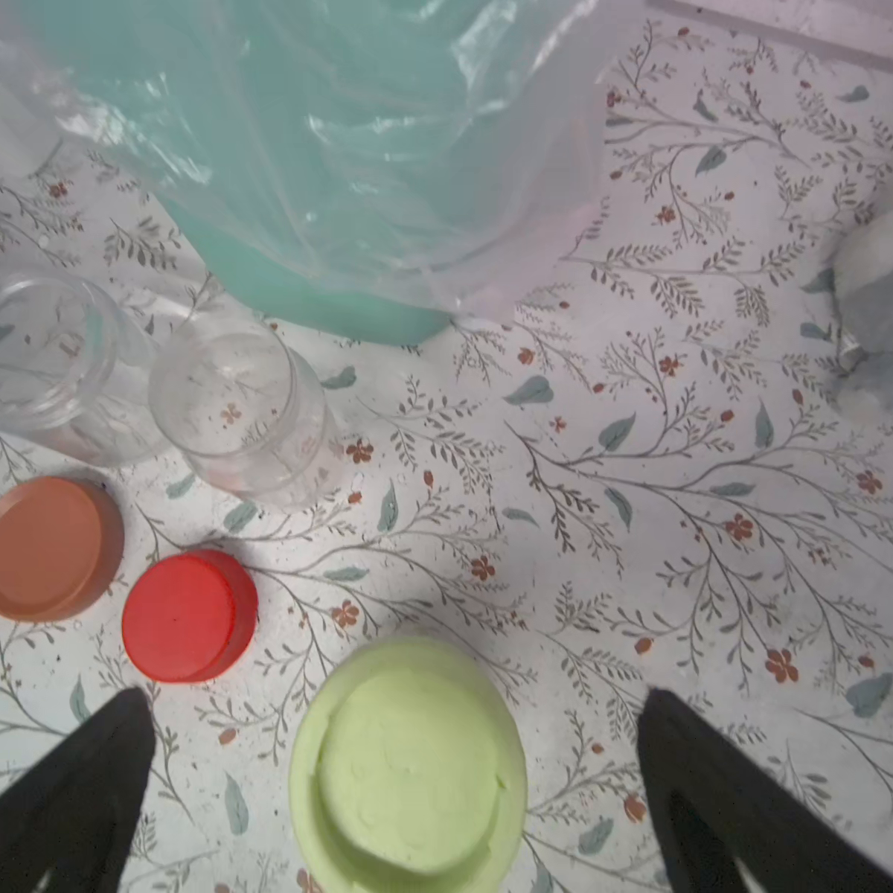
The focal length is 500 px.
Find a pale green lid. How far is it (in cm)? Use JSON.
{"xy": [410, 764], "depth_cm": 17.7}
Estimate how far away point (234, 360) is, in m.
0.225
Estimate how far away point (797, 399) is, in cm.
33.6
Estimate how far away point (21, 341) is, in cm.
26.1
